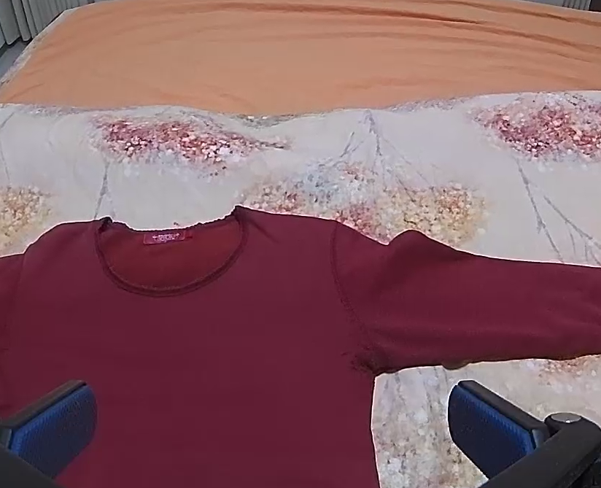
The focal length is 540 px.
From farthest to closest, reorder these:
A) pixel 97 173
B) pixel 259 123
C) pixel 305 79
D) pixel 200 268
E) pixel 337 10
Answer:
pixel 337 10 → pixel 305 79 → pixel 259 123 → pixel 97 173 → pixel 200 268

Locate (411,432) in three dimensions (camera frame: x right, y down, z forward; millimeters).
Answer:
(99, 165, 455)

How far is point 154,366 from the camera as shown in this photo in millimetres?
506

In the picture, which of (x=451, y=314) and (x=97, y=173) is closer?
(x=451, y=314)

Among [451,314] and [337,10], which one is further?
[337,10]

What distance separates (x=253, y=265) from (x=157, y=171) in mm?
196

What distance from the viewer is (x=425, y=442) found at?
1.464 feet

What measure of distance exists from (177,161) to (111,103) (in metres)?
0.44

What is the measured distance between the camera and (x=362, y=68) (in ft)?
3.56

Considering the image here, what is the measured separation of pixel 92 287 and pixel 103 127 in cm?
26.4

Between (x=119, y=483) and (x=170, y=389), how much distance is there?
0.10 meters

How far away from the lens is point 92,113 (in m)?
0.74

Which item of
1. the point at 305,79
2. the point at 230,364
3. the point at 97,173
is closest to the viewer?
the point at 230,364

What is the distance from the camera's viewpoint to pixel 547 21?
1.28m

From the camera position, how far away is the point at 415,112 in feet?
2.55

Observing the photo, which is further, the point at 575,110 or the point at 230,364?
the point at 575,110

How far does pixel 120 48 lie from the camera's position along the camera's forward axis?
118.1 cm

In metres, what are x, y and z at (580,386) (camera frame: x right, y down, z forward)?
(0.279, 0.140, 0.478)

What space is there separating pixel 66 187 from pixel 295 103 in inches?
19.11

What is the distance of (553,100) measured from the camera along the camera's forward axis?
0.75 metres

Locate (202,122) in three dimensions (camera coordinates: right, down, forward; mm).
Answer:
(-135, -169, 739)

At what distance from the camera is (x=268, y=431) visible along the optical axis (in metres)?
0.46

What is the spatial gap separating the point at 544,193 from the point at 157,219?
1.595 ft
